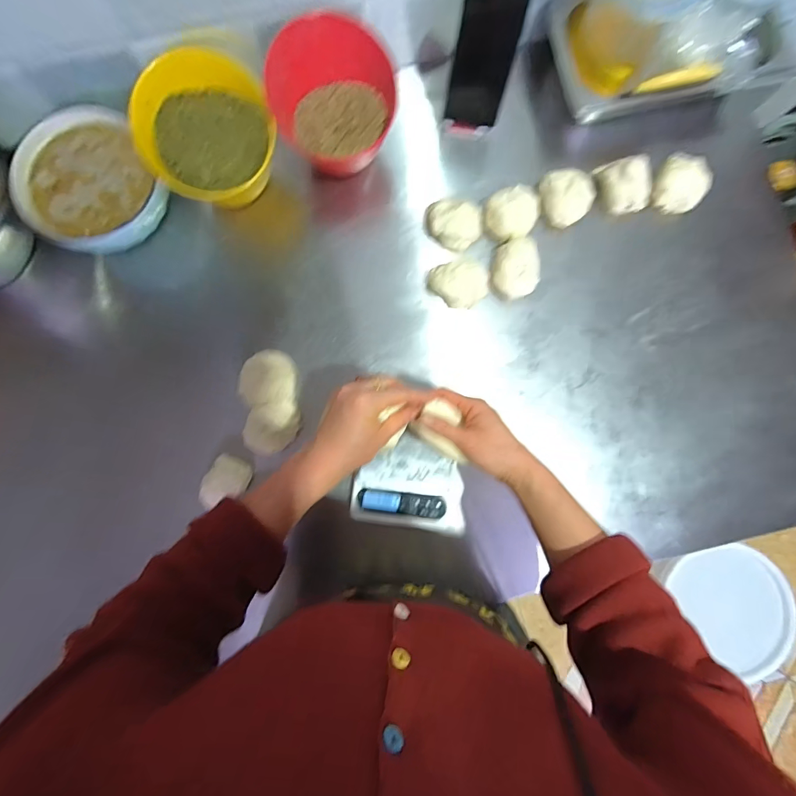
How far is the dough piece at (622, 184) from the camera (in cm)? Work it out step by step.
Endpoints: (622, 158), (622, 215)
Actual size ~ 8.2 cm
Apparent size = 215 - 158 = 57 px
Focal length ~ 400 px
Depth = focal length * actual size / apparent size = 400 * 8.2 / 57 = 57.5 cm
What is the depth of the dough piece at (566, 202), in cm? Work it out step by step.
Endpoints: (564, 168), (564, 229)
Actual size ~ 8.6 cm
Apparent size = 229 - 168 = 61 px
Depth = focal length * actual size / apparent size = 400 * 8.6 / 61 = 56.4 cm
